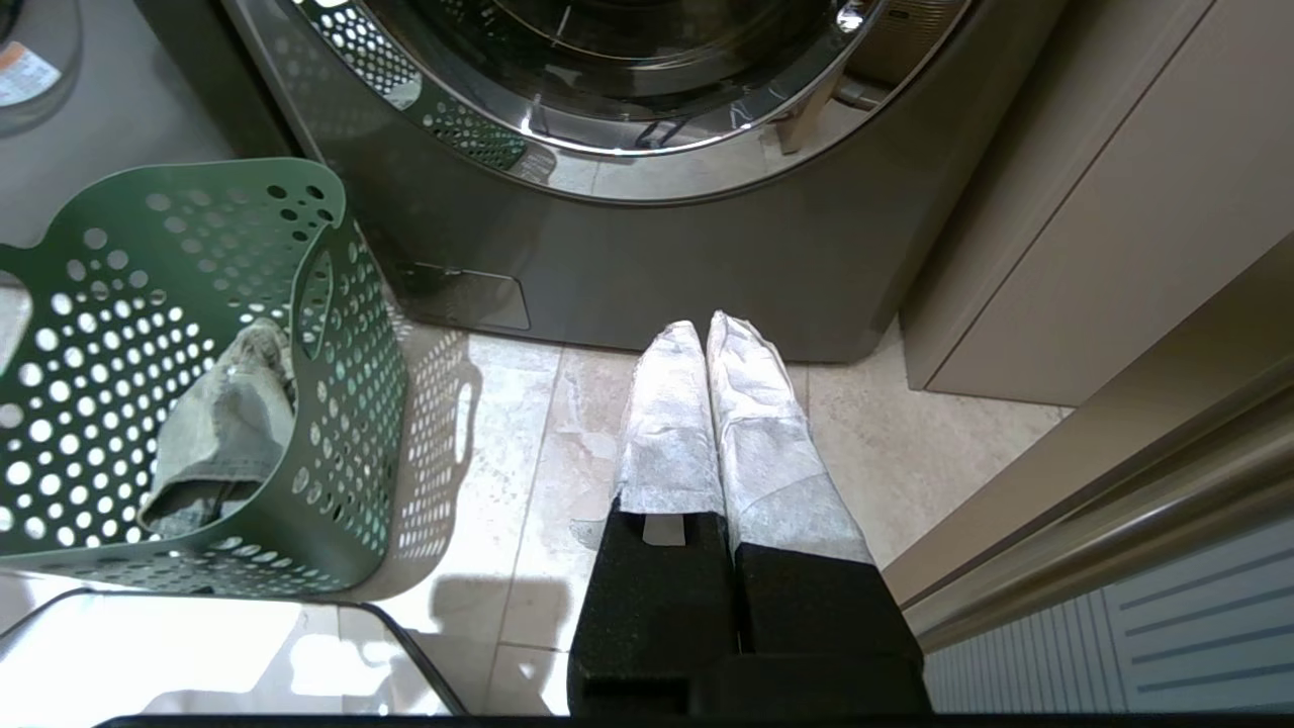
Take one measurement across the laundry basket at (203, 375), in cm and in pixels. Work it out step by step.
Real size ≈ 40.9 cm
Endpoints: (203, 164), (203, 589)
Apparent size = 589 - 164 = 425 px
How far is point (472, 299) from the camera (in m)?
0.826
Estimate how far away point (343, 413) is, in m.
0.616
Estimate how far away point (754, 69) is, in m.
0.521
